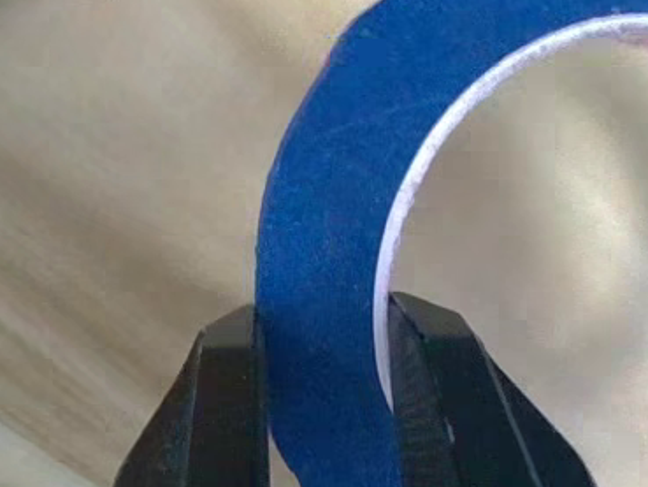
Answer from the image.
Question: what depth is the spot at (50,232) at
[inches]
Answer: 5.4in.

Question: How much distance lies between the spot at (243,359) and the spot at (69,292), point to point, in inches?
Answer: 2.8in.

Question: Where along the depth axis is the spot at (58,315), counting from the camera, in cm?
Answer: 13.8cm.

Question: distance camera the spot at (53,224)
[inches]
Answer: 5.4in.

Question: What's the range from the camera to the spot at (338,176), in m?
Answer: 0.101m.

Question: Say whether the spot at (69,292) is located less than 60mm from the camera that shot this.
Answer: No.

